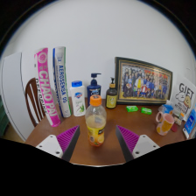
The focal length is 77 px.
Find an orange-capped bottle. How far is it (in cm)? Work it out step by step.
Position in the image: (95, 122)
Edge pixels: (86, 120), (106, 120)
Apparent size = 106 - 86 = 20 px
True size ≈ 5.9 cm
Distance = focal length × true size / apparent size = 77 × 5.9 / 20 = 22.7 cm
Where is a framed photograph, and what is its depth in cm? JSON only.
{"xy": [143, 84], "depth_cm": 51.9}
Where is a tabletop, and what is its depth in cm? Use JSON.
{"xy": [52, 131], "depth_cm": 31.5}
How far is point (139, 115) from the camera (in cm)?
45.2
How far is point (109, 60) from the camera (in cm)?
54.2
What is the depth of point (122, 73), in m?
0.515
